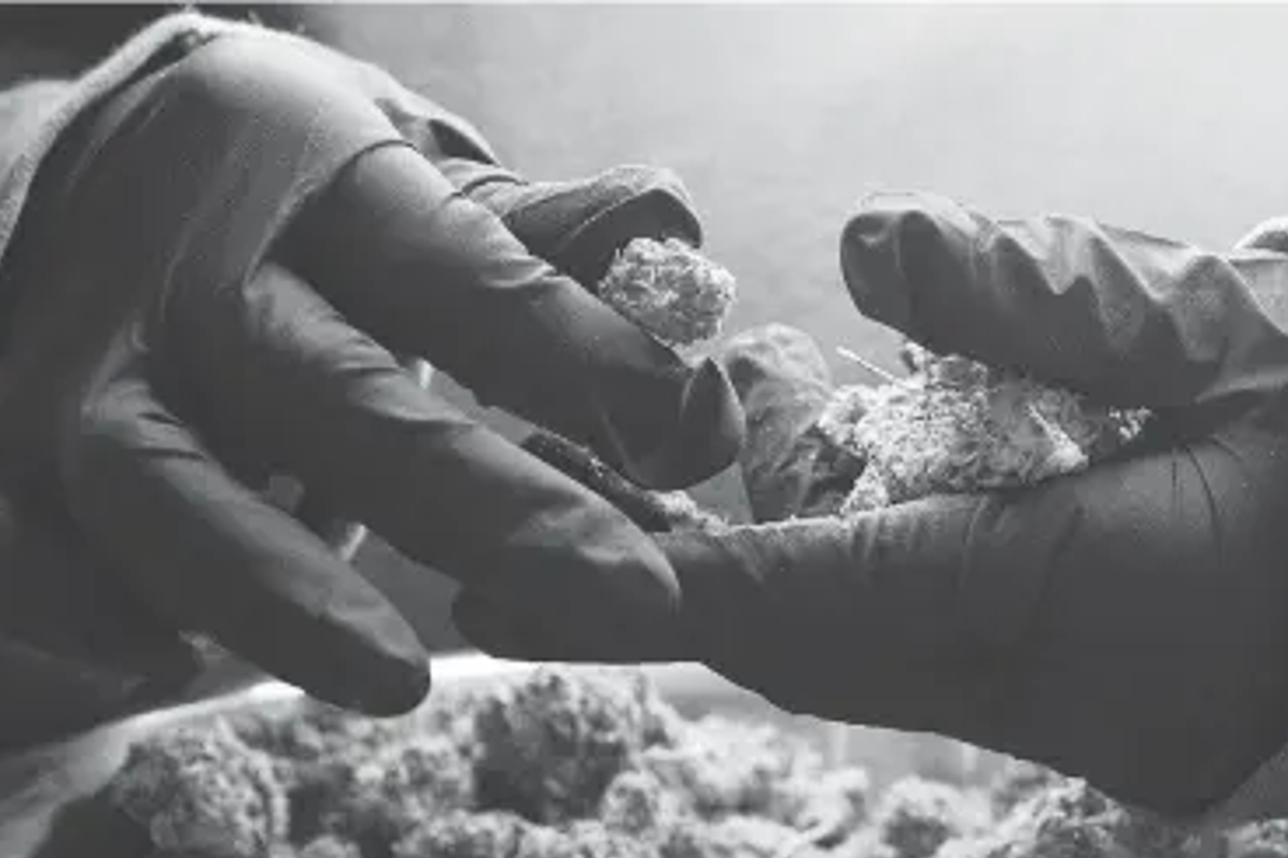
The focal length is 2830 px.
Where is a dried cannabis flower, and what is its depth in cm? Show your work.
Pixel: (964, 432)
Endpoints: (820, 432), (1142, 425)
Apparent span = sqrt((1142 - 820)^2 + (432 - 425)^2) = 322 px
Real span: about 6.3 cm
Distance = focal length * real span / apparent span = 2830 * 6.3 / 322 = 55.4 cm
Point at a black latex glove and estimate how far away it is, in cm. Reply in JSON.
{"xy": [1058, 569], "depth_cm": 54.5}
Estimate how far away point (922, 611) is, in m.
0.54
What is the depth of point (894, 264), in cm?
52.4
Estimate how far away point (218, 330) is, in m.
0.54
